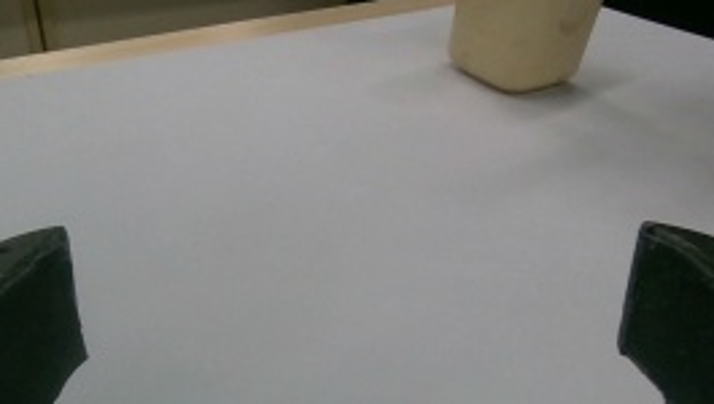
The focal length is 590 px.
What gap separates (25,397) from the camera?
7.3cm

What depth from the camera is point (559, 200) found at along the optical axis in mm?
331

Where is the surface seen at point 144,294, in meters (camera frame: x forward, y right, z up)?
(0.229, -0.087, -0.038)

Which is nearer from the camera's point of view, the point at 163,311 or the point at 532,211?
the point at 163,311

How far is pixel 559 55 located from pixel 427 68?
0.096m

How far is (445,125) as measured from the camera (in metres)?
0.392

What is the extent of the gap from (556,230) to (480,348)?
10.0cm

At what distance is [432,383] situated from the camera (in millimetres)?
214

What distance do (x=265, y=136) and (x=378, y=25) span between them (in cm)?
24.8

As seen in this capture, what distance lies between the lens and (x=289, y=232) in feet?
0.905

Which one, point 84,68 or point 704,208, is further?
point 84,68

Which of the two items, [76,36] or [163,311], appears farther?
[76,36]

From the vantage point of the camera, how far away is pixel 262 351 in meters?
0.215

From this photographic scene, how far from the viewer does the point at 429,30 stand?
0.552 m

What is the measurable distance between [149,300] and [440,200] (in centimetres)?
16.1

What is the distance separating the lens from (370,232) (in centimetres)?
28.4

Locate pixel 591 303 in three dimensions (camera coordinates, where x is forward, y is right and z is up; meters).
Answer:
(0.263, 0.100, -0.044)

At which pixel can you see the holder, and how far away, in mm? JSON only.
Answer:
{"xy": [532, 1], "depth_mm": 405}
